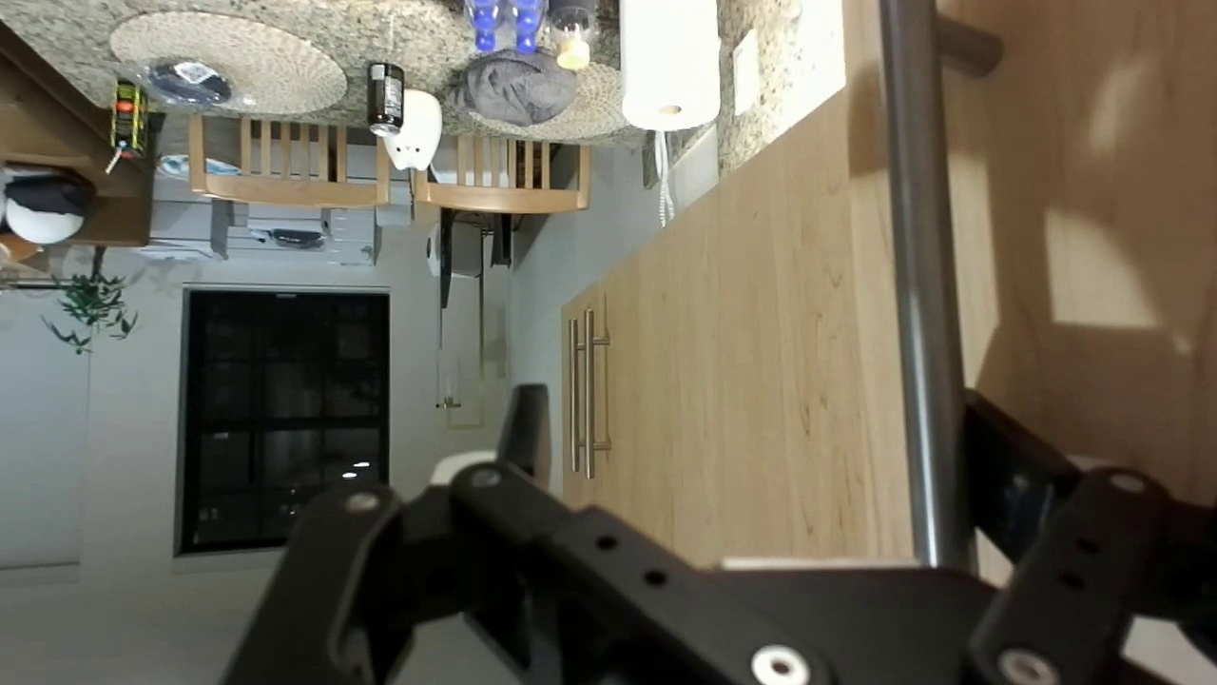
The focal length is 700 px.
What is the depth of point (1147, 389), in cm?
18.5
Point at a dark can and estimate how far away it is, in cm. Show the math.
Location: (386, 77)
Edge pixels: (386, 63), (386, 135)
Apparent size = 135 - 63 = 72 px
True size ~ 12.9 cm
Depth = focal length * true size / apparent size = 700 * 12.9 / 72 = 125.4 cm
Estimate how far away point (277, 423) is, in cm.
459.9
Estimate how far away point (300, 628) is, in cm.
8.2
